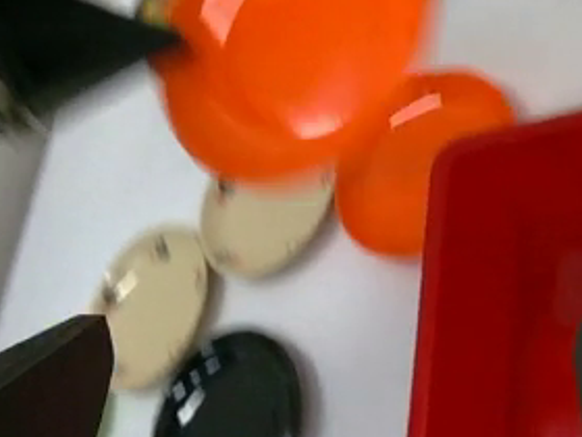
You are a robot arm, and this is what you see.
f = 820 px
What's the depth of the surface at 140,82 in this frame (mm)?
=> 923 millimetres.
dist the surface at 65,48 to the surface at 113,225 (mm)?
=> 462 millimetres.
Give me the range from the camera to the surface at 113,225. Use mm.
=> 840 millimetres.
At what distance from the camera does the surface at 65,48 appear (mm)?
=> 392 millimetres.
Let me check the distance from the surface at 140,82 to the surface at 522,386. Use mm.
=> 597 millimetres.
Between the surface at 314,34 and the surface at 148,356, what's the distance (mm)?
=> 413 millimetres.
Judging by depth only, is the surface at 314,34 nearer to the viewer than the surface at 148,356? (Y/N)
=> Y.
